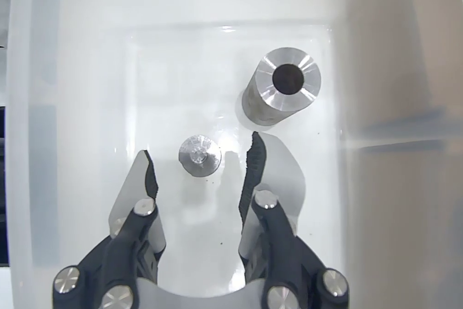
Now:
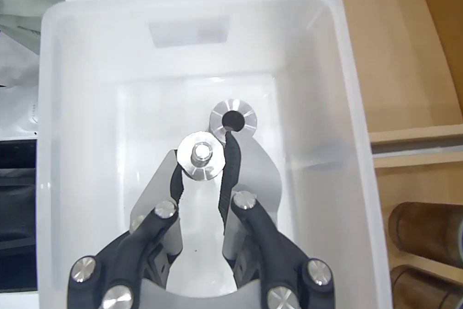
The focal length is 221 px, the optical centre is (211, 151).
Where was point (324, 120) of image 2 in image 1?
[420, 83]
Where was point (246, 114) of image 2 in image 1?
[306, 70]
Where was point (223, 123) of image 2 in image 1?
[274, 81]
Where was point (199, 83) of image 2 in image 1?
[232, 34]
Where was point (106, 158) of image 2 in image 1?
[113, 126]
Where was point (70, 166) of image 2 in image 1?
[65, 132]
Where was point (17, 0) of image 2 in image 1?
out of view
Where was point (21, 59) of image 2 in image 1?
hidden
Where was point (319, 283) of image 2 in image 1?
on the gripper
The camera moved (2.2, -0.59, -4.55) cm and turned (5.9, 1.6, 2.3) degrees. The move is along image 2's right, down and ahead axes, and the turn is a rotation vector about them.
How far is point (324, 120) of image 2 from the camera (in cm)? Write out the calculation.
Same point in image 1: (420, 83)
Lens distortion: too large to triangulate
Depth ≈ 15.8 cm
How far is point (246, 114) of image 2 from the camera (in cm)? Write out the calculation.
Same point in image 1: (306, 70)
Lens distortion: small
Corrected for the turn = (306, 70) rotated by (-5.9, -1.6, -2.3) degrees = (293, 92)
Disparity in x = 293 - 246 = 47 px
Pixels from centre = 293 - 211 = 82 px
Depth = (focal length · move right - pixels from centre · move ahead) / disparity = (221 · 2.2 - 82 · (-4.55)) / 47 = (486.2 - (-373.1)) / 47 = 859.3 / 47 = 18.3 cm
